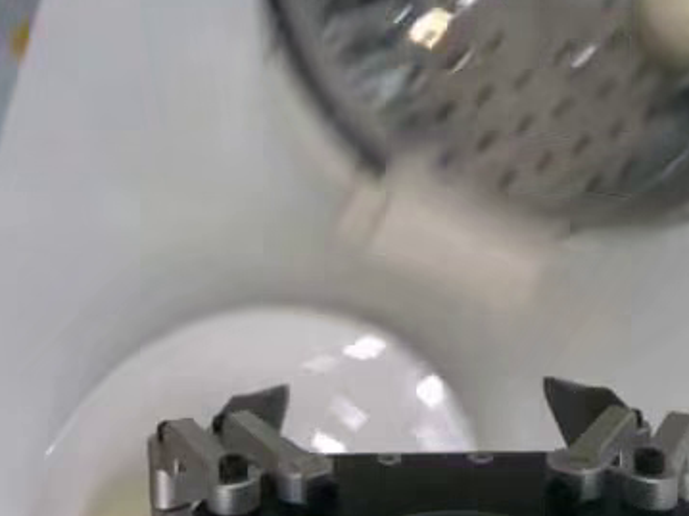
Measured from the camera, the surface at (327, 415) is 456 mm away.
The range offset of the surface at (294, 8) beyond the surface at (432, 469) is 126 mm.
The surface at (544, 227) appears at a camera distance of 279 mm.
The real-world distance between the surface at (565, 202) and the surface at (544, 227) is approximately 70 mm.
Of the surface at (565, 202) and the surface at (131, 79), nearest the camera position is the surface at (565, 202).
The surface at (114, 16) sits 434 mm from the camera.
The actual distance between the surface at (327, 415) and the surface at (114, 16) is close to 311 mm.
The surface at (131, 79) and the surface at (432, 469) are 368 mm apart.
